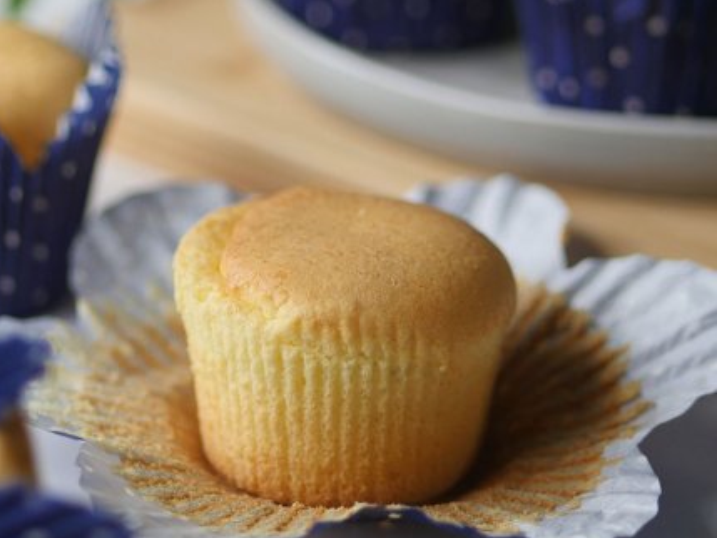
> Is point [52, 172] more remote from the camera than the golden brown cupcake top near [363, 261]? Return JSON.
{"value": true}
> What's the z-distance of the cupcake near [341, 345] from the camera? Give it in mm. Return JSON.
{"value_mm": 419}
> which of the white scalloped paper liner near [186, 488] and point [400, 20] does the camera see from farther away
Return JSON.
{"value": "point [400, 20]"}
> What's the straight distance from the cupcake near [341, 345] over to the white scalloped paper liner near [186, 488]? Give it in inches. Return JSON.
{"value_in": 1.6}
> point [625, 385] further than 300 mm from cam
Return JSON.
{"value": true}
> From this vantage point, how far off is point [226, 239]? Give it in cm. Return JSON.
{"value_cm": 44.5}
